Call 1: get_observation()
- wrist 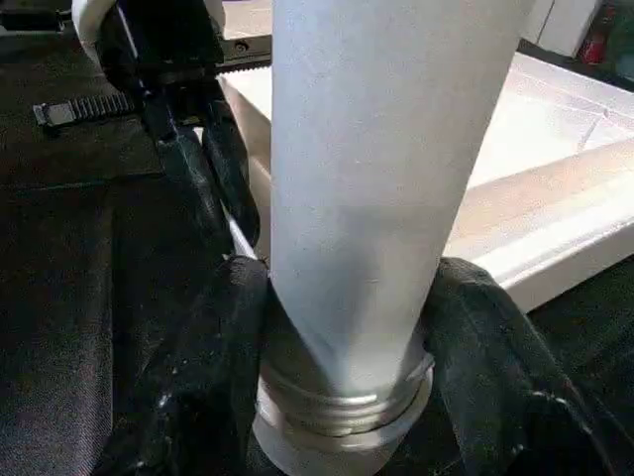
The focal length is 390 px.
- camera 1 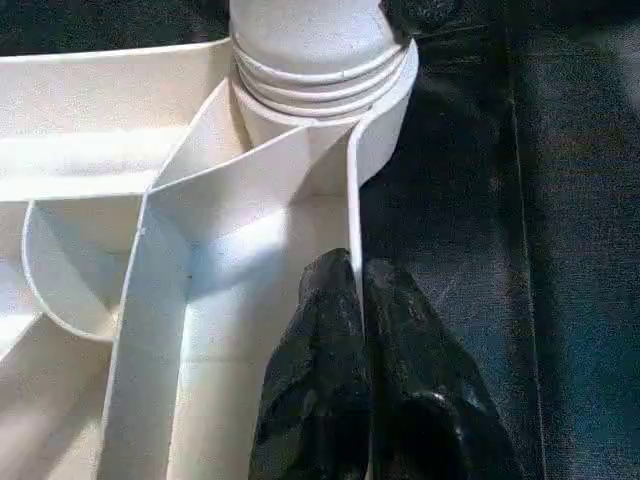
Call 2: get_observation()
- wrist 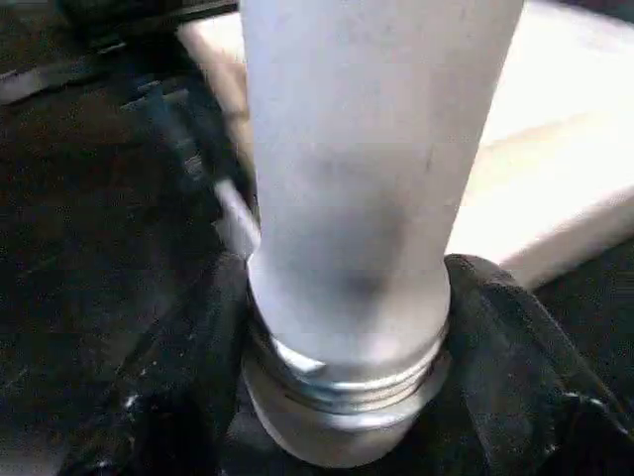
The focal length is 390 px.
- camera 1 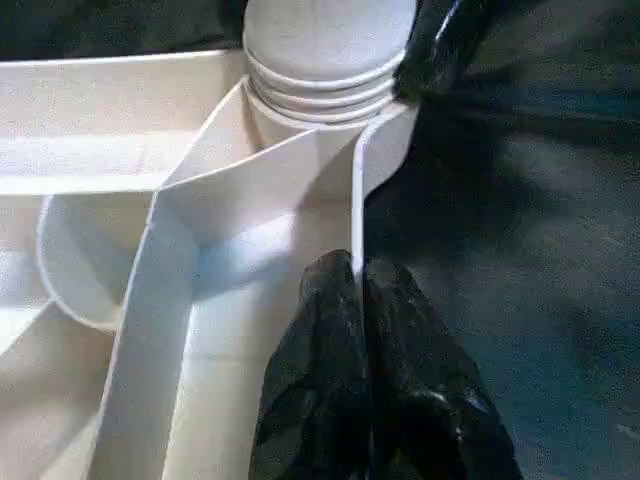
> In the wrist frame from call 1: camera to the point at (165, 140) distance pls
About 169 mm.
